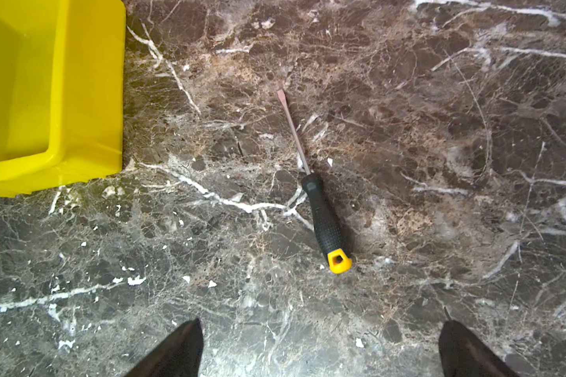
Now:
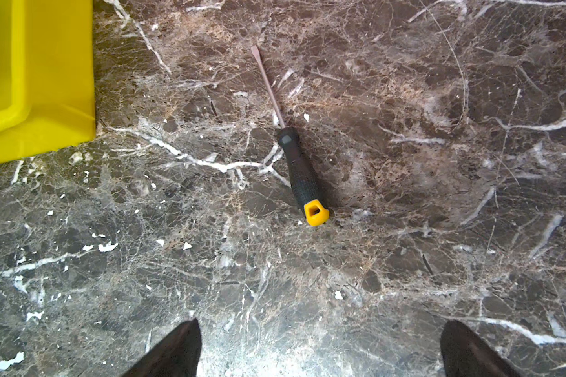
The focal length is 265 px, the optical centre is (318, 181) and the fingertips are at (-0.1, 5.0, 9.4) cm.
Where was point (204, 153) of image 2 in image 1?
[230, 193]
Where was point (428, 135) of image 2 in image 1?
[451, 185]
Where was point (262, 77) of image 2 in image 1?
[287, 120]
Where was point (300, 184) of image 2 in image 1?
[325, 233]
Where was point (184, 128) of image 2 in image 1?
[211, 167]
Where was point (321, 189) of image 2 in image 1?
[344, 236]
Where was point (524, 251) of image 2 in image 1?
[548, 309]
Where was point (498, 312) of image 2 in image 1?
[521, 370]
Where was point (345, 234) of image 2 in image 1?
[367, 281]
